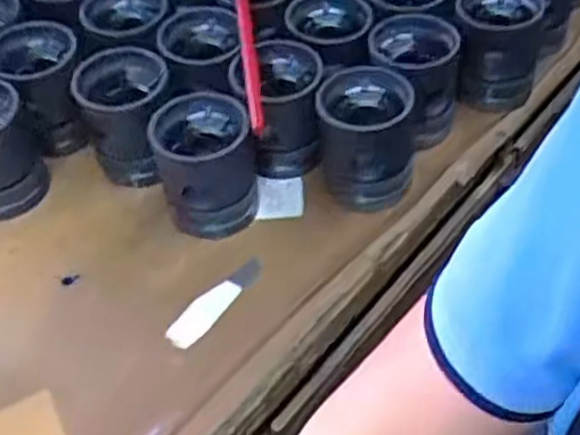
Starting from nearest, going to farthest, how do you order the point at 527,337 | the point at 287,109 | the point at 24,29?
1. the point at 527,337
2. the point at 287,109
3. the point at 24,29

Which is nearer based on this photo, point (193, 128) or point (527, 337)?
point (527, 337)

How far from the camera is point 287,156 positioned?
2.706ft

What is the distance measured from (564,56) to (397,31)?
0.235m

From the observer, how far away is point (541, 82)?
0.893 meters

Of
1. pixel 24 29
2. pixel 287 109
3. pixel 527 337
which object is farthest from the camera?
pixel 24 29

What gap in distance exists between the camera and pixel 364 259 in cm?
74.5

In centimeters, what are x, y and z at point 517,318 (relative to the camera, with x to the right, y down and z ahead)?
(8.1, 3.6, 26.9)

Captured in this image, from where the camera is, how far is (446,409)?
1.073 ft

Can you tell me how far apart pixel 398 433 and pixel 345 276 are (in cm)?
40.4

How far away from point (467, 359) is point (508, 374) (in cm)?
1.6

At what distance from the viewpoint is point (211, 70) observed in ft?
2.632

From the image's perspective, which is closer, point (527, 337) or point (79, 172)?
point (527, 337)

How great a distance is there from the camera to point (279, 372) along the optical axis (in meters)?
0.679

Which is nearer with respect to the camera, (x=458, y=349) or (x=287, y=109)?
(x=458, y=349)

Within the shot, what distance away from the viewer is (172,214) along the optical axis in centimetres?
81.8

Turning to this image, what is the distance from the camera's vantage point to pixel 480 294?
0.937ft

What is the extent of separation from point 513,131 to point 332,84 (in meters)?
0.240

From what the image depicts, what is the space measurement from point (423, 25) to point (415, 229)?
245mm

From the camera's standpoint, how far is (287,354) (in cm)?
68.8

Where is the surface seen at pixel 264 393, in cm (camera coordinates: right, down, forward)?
(-2.2, 15.2, 66.8)

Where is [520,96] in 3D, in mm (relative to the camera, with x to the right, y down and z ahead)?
(268, -142, 888)

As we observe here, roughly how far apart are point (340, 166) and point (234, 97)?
13.1cm
